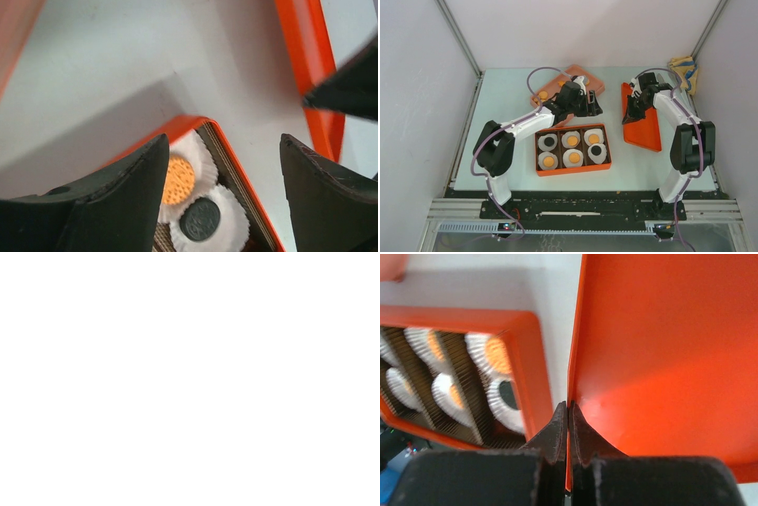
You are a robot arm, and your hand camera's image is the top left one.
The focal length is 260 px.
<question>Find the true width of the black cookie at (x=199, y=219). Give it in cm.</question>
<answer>4.5 cm</answer>
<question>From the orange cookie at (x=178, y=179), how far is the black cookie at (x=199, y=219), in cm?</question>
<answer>5.2 cm</answer>
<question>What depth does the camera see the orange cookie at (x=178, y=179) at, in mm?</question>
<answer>269 mm</answer>
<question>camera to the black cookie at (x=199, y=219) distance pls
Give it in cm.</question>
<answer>28.0 cm</answer>
